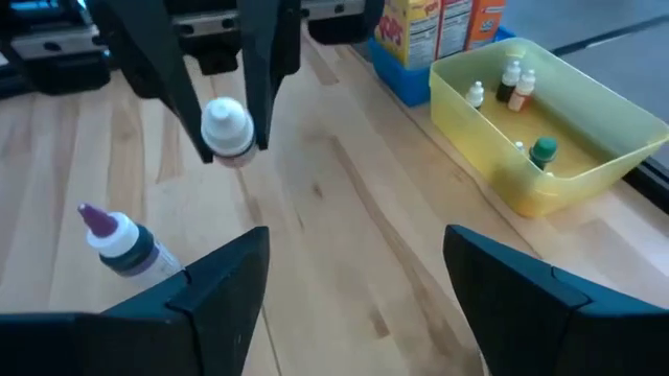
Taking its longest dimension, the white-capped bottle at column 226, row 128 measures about 2.5 centimetres.
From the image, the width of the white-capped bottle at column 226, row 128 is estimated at 1.7 centimetres.
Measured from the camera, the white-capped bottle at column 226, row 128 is 10.9 centimetres away.
